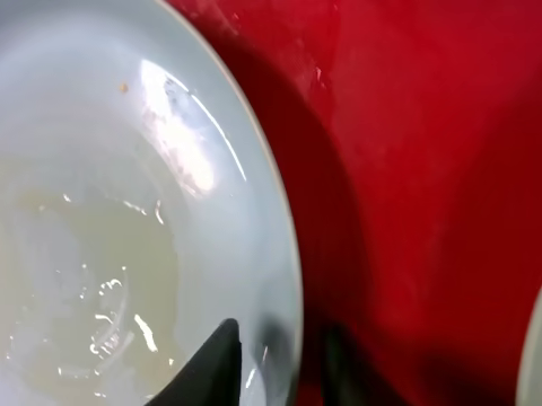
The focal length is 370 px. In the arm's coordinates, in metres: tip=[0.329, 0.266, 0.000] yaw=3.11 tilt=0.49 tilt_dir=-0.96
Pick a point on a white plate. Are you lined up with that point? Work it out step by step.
White plate: pixel (110, 236)
Going straight down, the gripper lands at: (283, 332)
Error right in the picture ≈ -0.060 m
Error up in the picture ≈ 0.022 m
Picture right, in the arm's axes = (cos(yaw), sin(yaw)) = (cos(3.11), sin(3.11)) = (-1.000, 0.032)
Picture up, in the arm's axes = (-sin(yaw), cos(yaw)) = (-0.032, -1.000)
Move = error right × picture right + error up × picture up = -0.060 × (-1.000, 0.032) + 0.022 × (-0.032, -1.000) = (0.059, -0.024) m
Target = tip + move = (0.329, 0.266) + (0.059, -0.024) = (0.388, 0.242) m
Distance to move = √(0.059² + (-0.024)²) = 0.064 m
Lined up (within 0.02 m)? 0.064 ≥ 0.02, so no
